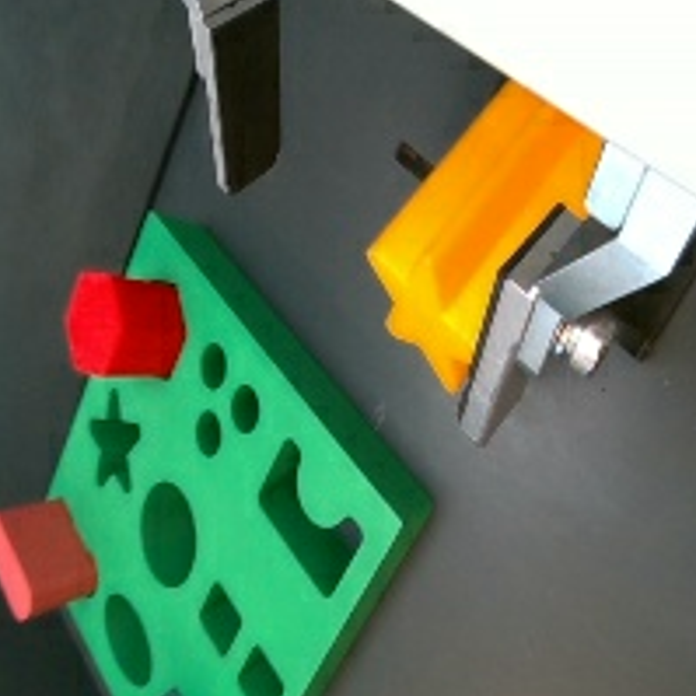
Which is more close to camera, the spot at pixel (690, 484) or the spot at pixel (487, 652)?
The spot at pixel (690, 484).
